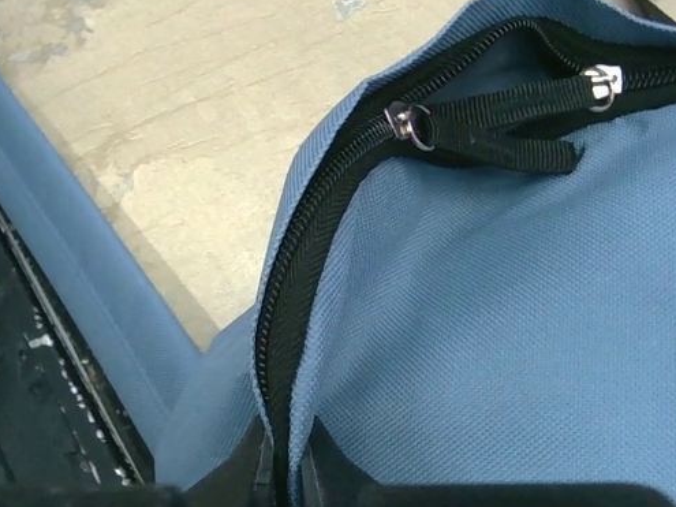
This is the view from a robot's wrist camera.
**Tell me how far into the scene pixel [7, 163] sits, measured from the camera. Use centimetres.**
29.2 cm

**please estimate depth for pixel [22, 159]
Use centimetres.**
28.8 cm

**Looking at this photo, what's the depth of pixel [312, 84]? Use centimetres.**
29.3 cm

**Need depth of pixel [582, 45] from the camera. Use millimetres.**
162 mm

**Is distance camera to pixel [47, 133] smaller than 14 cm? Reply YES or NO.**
NO

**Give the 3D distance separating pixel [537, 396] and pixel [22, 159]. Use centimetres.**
26.5 cm

